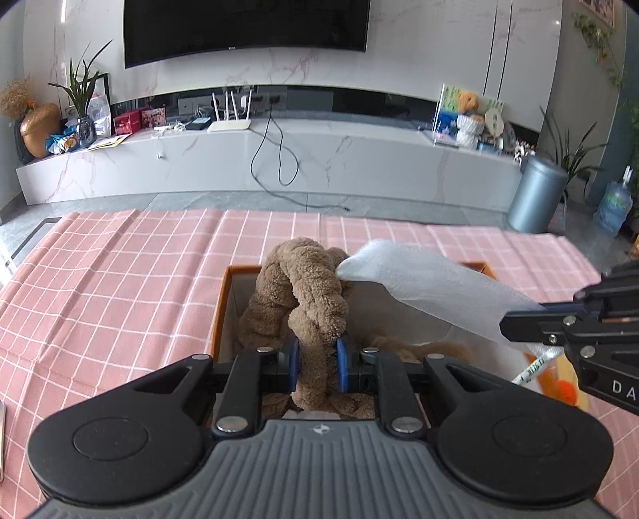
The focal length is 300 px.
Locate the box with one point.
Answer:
[224, 303]

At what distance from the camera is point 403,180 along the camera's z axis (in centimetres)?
133.8

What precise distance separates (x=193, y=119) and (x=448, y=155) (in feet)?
4.176

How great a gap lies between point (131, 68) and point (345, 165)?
1.309 meters

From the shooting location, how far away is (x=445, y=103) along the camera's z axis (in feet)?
4.179

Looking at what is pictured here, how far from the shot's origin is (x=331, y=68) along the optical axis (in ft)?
3.961

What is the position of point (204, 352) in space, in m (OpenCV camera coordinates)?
(-0.114, 0.084, 0.274)

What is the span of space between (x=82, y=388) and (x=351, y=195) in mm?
1332

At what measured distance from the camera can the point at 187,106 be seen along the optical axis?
129.1cm

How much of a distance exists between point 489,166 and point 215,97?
1.410 meters

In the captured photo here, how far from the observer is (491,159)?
123.6cm

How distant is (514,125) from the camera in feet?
4.335

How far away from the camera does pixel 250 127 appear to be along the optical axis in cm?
121.8

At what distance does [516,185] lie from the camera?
1308 millimetres

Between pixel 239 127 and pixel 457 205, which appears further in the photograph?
pixel 457 205

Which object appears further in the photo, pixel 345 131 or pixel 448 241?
pixel 345 131

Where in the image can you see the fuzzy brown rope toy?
[315,295]

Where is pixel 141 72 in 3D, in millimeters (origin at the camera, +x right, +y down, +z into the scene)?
(-953, -1056, 1131)

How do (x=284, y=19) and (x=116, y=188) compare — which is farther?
(x=116, y=188)
